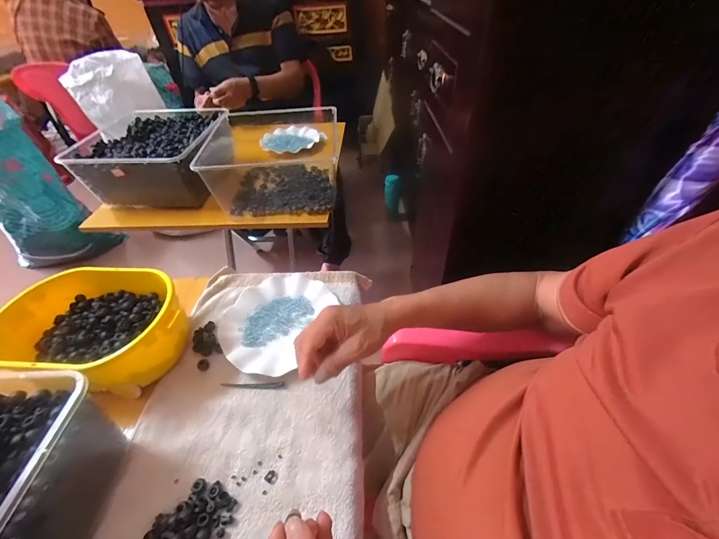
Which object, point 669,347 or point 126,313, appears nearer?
point 669,347

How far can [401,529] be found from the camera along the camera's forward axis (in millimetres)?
380

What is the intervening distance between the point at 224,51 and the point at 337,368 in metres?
1.348

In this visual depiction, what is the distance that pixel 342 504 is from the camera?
1.162 ft

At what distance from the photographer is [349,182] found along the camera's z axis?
163.4 cm

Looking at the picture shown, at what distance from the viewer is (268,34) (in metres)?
1.201

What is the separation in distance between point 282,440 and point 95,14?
78.10 inches

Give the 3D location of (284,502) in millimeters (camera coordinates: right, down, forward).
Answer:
(-83, 259, 357)

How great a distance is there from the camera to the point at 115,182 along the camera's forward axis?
74.4cm

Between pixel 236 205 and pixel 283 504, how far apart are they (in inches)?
24.94

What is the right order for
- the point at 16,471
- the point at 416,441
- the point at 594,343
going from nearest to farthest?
the point at 594,343 → the point at 16,471 → the point at 416,441

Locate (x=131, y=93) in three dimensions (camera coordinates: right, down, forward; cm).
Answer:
(-82.1, -63.3, 115.9)

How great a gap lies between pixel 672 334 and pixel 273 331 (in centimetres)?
46.2

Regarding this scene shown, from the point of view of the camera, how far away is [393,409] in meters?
0.478

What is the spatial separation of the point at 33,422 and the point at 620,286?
1.827ft

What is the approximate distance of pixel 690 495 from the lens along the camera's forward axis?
6.53 inches

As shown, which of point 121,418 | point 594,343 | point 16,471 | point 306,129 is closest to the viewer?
point 594,343

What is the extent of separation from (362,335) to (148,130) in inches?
35.35

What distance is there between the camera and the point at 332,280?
60.5 centimetres

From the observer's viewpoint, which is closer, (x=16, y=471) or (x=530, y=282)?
(x=16, y=471)

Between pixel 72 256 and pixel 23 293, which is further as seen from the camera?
pixel 72 256

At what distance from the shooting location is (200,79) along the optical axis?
1.300m

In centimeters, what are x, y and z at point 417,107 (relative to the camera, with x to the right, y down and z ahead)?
(19.4, -54.3, 107.7)
